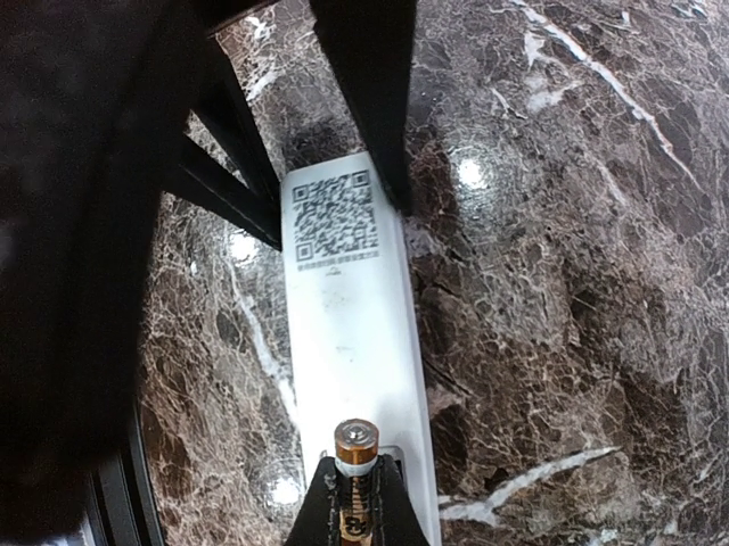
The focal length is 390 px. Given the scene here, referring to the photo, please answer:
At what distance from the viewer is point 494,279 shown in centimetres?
11.9

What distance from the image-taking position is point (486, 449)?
108mm

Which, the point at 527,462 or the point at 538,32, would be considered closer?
the point at 527,462

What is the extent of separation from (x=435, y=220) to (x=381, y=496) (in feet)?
0.290

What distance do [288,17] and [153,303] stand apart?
6.25 inches

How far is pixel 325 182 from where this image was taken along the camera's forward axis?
0.118 metres

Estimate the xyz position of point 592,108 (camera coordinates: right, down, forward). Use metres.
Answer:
(0.090, -0.062, 0.119)

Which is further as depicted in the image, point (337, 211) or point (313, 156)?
point (313, 156)

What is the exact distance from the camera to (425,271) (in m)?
0.126

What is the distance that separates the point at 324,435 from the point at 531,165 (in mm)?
110

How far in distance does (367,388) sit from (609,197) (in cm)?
10.2

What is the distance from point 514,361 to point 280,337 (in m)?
0.079

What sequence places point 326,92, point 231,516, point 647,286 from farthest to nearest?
point 326,92, point 231,516, point 647,286

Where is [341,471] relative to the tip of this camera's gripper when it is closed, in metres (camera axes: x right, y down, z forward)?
(-0.003, -0.005, -0.010)

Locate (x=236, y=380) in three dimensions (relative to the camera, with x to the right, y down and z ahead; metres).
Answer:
(-0.044, 0.040, 0.137)

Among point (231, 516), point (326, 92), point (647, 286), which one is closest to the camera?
point (647, 286)

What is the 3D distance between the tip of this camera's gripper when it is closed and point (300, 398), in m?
0.027

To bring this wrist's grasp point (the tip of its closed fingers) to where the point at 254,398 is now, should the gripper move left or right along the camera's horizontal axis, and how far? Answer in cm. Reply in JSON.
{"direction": "left", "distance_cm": 3.6}

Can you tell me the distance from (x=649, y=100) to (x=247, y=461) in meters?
0.208

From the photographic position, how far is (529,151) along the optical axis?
123 millimetres

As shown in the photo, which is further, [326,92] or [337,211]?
[326,92]

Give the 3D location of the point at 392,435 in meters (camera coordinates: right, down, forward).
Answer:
(0.010, 0.043, 0.098)

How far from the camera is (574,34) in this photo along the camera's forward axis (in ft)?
0.416

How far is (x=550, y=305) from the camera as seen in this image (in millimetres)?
112

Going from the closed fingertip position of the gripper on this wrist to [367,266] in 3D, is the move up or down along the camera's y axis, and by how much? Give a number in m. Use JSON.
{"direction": "up", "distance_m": 0.054}

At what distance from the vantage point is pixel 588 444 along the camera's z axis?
0.098m

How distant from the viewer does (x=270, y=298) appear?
140 millimetres
